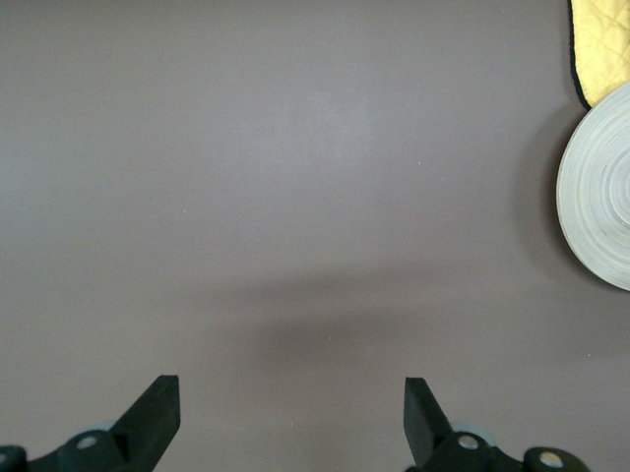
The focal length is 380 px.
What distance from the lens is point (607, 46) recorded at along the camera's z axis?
499 millimetres

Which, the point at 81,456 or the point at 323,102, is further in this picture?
the point at 323,102

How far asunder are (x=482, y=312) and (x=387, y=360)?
15.8cm

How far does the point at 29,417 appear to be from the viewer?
1.921 ft

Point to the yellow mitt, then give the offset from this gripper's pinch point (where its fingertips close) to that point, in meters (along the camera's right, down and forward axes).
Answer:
(606, 39), offset (0.390, -0.326, 0.335)

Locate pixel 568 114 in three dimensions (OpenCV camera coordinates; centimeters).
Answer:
(34.8, -17.5, 52.5)

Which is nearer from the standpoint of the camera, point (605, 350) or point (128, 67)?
point (128, 67)

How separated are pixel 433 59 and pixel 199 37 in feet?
1.05

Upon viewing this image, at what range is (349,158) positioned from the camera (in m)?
0.54

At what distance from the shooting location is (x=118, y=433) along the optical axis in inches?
4.48

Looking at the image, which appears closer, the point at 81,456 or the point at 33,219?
the point at 81,456

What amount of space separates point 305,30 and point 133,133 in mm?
278

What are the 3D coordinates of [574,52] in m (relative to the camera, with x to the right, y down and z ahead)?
(0.344, -0.252, 0.508)

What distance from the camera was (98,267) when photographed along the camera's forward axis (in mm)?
557

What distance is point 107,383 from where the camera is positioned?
0.58 metres

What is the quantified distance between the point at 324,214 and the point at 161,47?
320 mm

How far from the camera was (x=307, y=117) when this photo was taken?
1.733 ft

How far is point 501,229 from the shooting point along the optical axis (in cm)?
54.5
